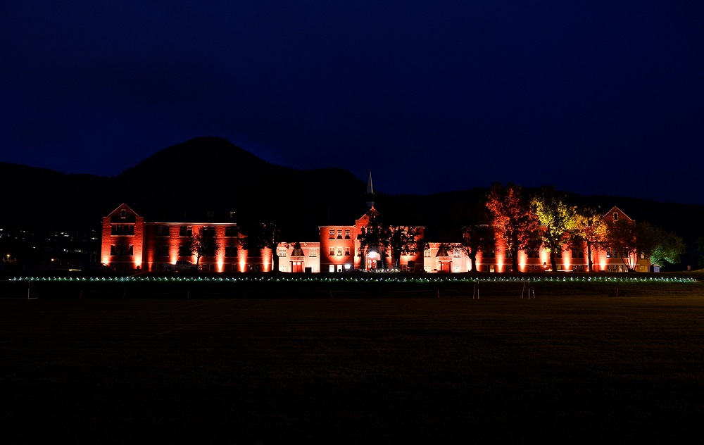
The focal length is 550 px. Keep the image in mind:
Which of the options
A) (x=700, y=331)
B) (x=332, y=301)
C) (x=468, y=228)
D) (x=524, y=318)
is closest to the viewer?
(x=700, y=331)

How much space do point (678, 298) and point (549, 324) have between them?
2532 centimetres

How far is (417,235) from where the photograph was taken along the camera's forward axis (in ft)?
262

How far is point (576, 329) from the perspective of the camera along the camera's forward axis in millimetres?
19703

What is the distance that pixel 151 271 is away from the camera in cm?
7700

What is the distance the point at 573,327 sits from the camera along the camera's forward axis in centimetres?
2038

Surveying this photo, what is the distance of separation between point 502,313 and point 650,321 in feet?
21.4

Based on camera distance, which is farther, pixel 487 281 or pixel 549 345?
pixel 487 281

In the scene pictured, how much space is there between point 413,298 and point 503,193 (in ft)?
131

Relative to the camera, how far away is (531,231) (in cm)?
7650

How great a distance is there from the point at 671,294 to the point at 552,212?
3160cm

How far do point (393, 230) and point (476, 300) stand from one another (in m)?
38.6

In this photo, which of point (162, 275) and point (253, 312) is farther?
point (162, 275)

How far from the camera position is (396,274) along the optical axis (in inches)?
2522

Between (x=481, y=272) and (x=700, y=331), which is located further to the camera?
(x=481, y=272)

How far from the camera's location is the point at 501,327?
20578 millimetres

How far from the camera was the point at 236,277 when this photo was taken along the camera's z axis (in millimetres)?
63906

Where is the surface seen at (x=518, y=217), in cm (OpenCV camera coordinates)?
(2319, -74, 7644)

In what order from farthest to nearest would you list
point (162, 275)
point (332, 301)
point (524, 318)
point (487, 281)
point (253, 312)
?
point (162, 275), point (487, 281), point (332, 301), point (253, 312), point (524, 318)

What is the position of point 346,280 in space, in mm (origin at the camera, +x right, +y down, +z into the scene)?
(-547, 5309, 50156)

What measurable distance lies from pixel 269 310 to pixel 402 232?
49521mm

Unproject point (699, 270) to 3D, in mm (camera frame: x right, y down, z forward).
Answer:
(41790, 5801, 66000)

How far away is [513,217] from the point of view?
76.3m
